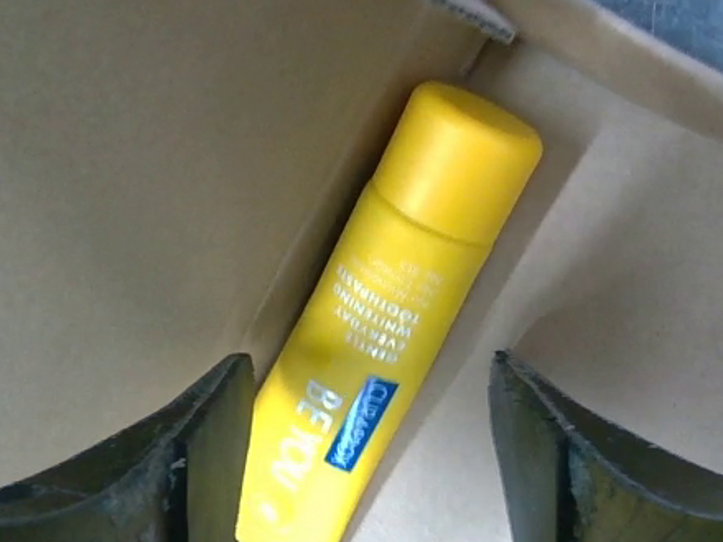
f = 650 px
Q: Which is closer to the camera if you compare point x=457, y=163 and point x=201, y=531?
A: point x=201, y=531
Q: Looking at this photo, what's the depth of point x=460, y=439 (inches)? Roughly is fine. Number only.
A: 6
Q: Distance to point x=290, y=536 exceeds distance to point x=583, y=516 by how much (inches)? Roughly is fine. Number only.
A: 3
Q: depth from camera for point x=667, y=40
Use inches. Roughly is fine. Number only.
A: 5
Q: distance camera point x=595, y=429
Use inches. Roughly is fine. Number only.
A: 4
